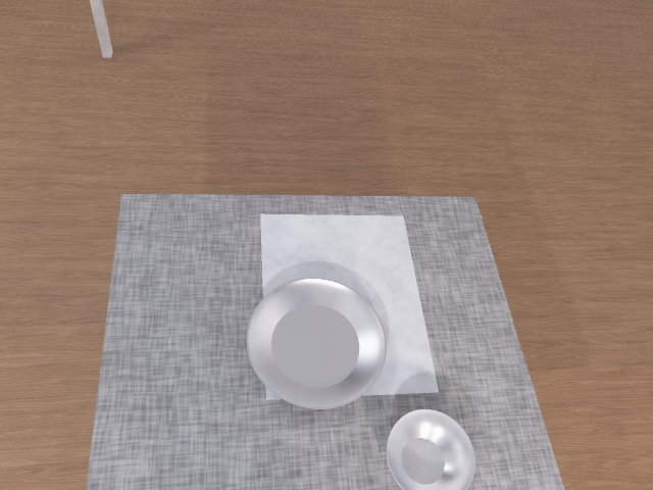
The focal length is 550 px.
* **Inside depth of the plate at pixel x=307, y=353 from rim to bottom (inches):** 1.0in
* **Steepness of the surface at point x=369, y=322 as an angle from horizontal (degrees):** 32 degrees
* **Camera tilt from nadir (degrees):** 34 degrees
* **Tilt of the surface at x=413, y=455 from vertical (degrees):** 90 degrees
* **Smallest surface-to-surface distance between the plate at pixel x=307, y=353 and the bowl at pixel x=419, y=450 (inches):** 2.8in
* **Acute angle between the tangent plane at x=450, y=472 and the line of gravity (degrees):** 53 degrees
